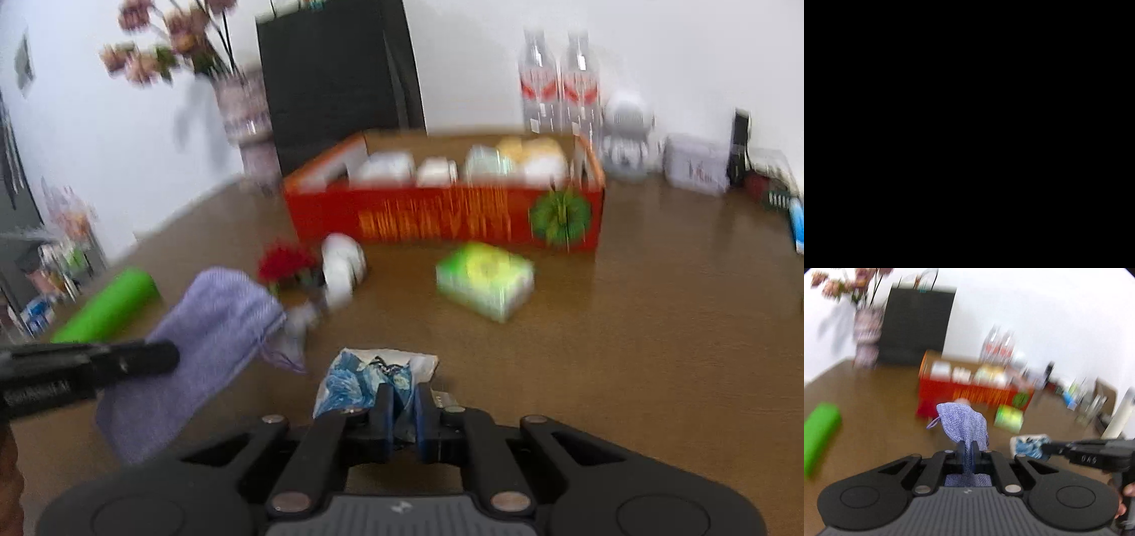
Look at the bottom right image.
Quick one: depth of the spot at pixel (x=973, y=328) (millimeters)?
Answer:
The spot at pixel (x=973, y=328) sits about 623 mm away.
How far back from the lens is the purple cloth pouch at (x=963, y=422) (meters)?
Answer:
That's 0.148 m.
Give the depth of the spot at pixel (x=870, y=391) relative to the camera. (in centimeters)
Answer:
It's about 36.0 cm away.
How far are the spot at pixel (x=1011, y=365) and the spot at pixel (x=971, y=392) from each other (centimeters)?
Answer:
I'd say 37.8 cm.
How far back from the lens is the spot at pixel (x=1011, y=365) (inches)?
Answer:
26.9 in.
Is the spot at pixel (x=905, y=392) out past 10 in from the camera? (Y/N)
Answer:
Y.
